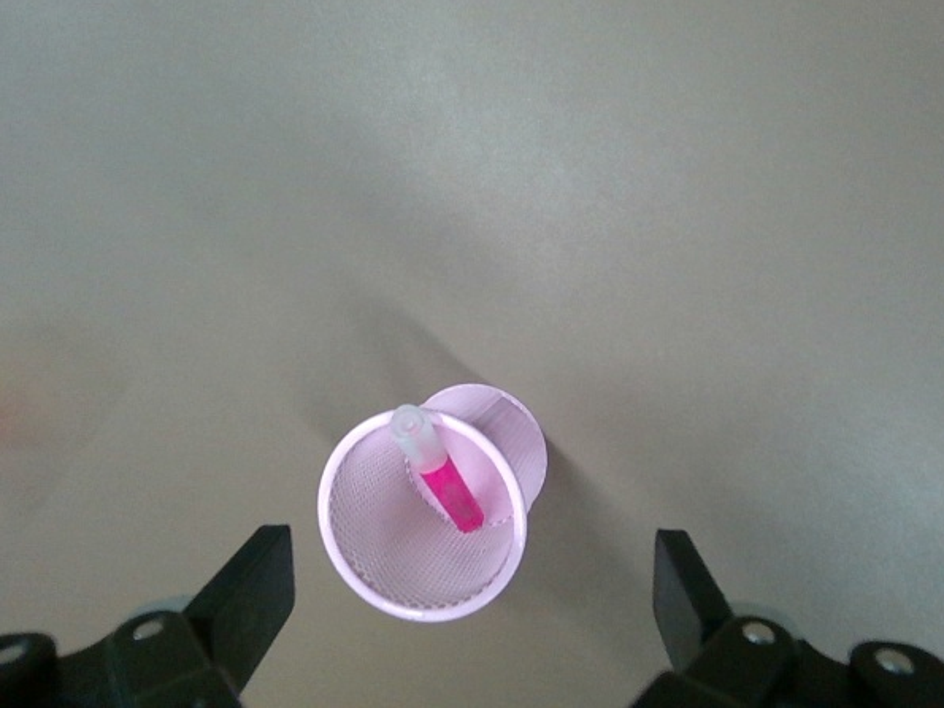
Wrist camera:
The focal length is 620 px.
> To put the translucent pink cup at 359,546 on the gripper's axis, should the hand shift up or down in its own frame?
The gripper should go down.
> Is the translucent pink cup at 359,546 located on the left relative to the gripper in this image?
Yes
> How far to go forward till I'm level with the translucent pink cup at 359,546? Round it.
That'd be 11 cm.
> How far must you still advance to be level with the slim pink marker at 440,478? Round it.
10 cm along the approach axis.
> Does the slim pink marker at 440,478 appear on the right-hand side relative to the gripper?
No
